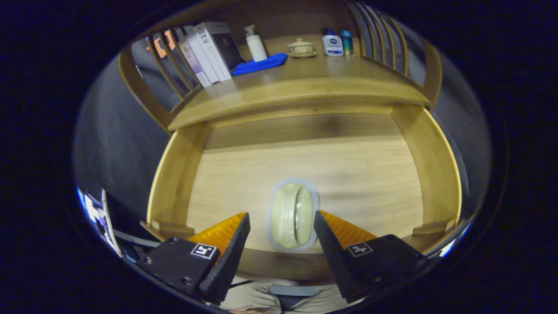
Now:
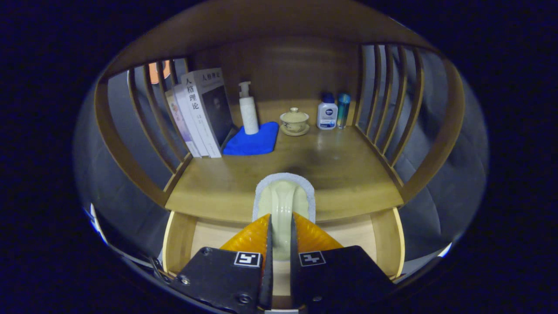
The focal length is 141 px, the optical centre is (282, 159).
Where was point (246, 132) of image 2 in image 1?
[256, 60]
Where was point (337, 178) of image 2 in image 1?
[351, 74]
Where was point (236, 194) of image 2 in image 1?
[244, 91]
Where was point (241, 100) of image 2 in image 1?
[248, 38]
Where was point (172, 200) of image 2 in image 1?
[177, 120]
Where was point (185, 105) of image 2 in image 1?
[196, 44]
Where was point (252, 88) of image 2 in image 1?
[256, 31]
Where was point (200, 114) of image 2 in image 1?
[210, 45]
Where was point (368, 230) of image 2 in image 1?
[401, 147]
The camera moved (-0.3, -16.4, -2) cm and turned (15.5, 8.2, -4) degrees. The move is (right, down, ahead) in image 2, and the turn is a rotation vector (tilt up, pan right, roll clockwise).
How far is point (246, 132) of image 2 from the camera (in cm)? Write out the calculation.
Same point in image 1: (256, 60)
Lens distortion: too large to triangulate
Depth: about 41.2 cm
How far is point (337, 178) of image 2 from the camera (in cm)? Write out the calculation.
Same point in image 1: (351, 74)
Lens distortion: too large to triangulate
Depth: about 27.3 cm
